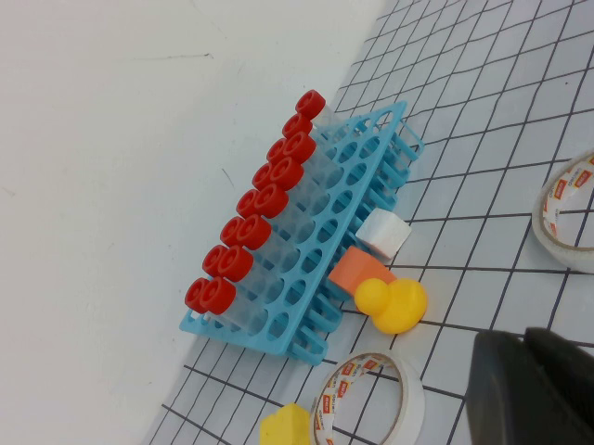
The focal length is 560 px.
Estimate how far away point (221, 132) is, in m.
0.705
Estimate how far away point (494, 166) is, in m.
0.469
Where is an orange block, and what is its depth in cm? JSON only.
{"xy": [357, 266], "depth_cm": 45.8}
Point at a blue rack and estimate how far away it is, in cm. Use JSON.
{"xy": [374, 158], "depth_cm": 51.6}
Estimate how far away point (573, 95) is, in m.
0.453
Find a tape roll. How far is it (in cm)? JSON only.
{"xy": [405, 428], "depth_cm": 36.0}
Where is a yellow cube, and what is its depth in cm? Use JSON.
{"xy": [285, 426], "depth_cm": 41.1}
